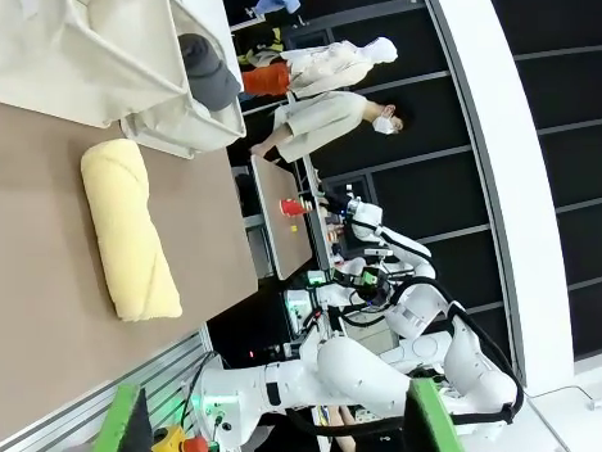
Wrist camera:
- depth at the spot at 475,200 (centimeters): 459.0
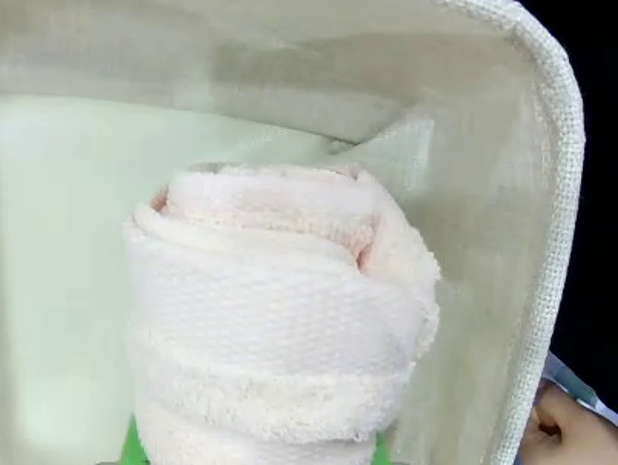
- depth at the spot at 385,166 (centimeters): 20.8
